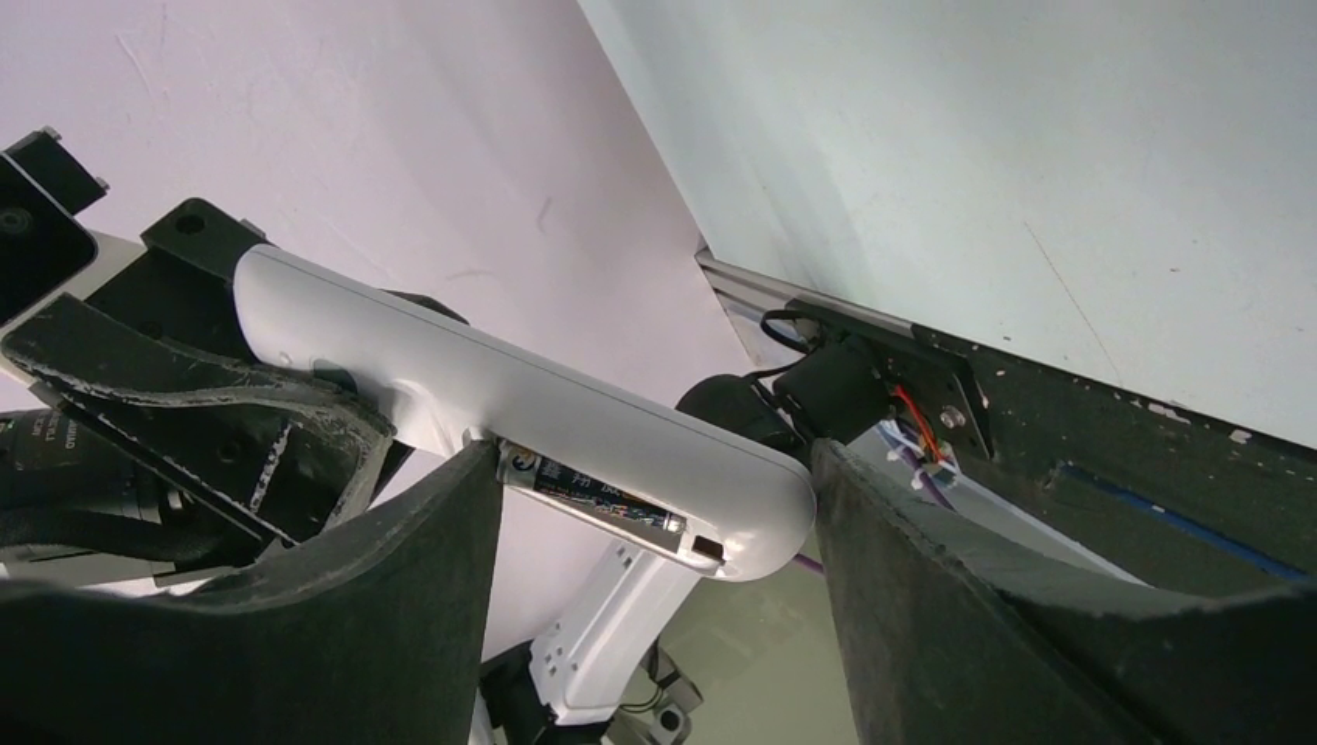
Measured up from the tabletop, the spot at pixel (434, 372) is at 195 mm.
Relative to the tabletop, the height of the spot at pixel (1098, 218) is 0 mm.
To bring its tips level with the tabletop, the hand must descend 165 mm.
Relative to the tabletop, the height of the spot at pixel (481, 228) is 175 mm.
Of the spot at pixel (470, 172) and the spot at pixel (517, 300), the spot at pixel (517, 300) is higher.
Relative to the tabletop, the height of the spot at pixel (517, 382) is 182 mm.
